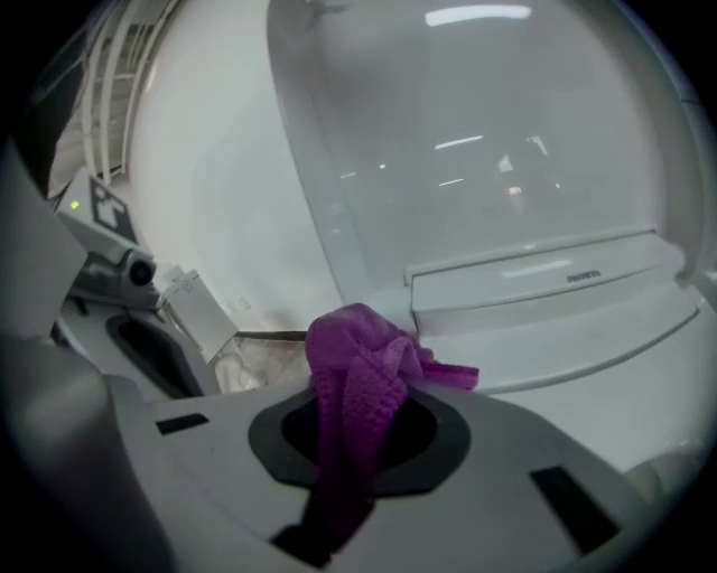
**Depth to the purple cloth seen at (352, 376), please.**
3.1 in.

**Depth check: which is nearer the camera, pixel (497, 243) or pixel (417, 391)?**
Pixel (417, 391).

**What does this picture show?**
A fisheye view from a robot's gripper shows a bunched purple cloth in front of a glossy white fixture, with a white wall and other robot parts to the left.

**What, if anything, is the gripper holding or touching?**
A purple cloth

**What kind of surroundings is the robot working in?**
Indoors, by a glossy white fixture and white wall

